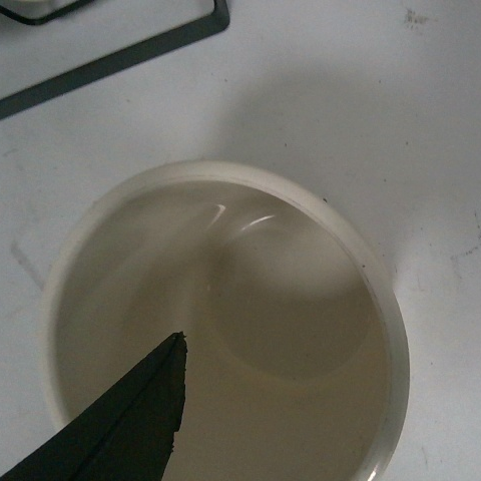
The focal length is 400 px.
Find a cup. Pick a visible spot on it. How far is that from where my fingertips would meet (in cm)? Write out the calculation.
Where the fingertips would meet: at (331, 335), depth ≈ 10.0 cm
Cup: at (220, 253), depth ≈ 17.8 cm
Ahead = object depth - fingertip depth = 17.8 - 10.0 = 7.8 cm
Right of the fingertips ≈ -4.3 cm
Down from the fingertips ≈ -1.9 cm
Straight-line distance = √(ahead² + right² + down²) = √(7.8² + (-4.3)² + (-1.9)²) = 9.1 cm
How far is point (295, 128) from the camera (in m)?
0.172
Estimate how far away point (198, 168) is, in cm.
9.4
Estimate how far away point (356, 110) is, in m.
0.166
